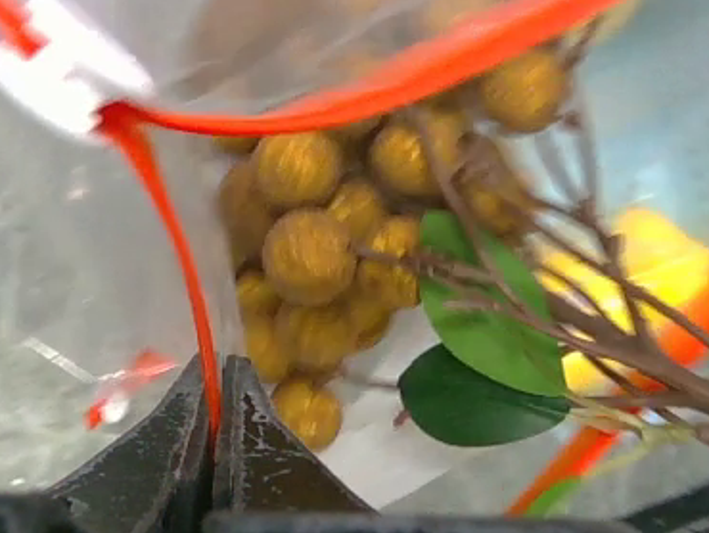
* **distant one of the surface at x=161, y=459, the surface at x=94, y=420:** the surface at x=94, y=420
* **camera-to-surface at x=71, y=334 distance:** 34.7 cm
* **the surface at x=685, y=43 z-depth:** 49.7 cm
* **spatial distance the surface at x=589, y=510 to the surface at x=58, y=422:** 32.1 cm
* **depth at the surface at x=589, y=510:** 47.4 cm
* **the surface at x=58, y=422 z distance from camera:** 34.1 cm
